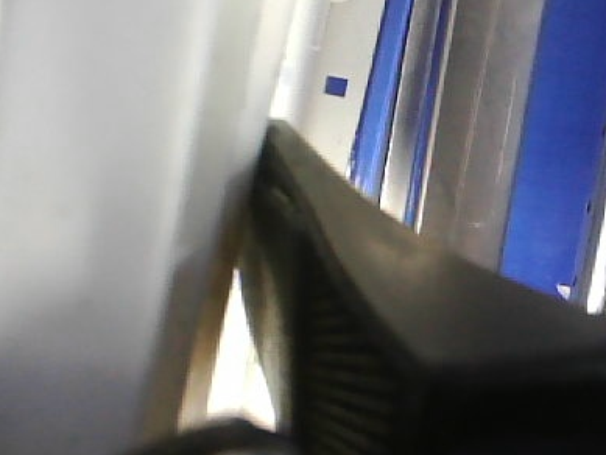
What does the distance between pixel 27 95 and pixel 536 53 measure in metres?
0.223

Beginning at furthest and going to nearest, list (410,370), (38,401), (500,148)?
(500,148) > (38,401) > (410,370)

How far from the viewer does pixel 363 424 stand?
0.223ft

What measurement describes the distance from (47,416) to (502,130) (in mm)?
216

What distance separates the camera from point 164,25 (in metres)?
0.080

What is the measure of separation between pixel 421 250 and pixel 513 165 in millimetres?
196

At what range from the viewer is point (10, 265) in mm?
80

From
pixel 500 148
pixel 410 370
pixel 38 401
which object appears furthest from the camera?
pixel 500 148

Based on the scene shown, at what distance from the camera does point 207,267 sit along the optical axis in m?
0.097

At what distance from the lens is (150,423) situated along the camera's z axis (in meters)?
0.085

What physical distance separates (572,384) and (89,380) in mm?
49

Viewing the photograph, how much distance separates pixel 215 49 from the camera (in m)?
0.084

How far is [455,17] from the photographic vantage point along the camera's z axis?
271 mm

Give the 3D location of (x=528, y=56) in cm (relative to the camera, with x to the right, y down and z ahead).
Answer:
(7.9, -6.0, 26.7)

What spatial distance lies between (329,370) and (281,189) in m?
0.030

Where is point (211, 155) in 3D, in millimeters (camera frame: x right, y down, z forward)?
(-11, -9, 90)

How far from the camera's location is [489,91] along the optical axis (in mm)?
268

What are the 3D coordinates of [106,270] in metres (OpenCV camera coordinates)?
(-0.021, 0.005, 0.081)

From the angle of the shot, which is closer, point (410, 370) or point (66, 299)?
point (410, 370)

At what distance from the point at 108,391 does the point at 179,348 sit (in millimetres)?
11

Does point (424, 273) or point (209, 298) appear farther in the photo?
point (209, 298)

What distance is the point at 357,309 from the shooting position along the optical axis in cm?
7.0

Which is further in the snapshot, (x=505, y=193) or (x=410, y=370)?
(x=505, y=193)
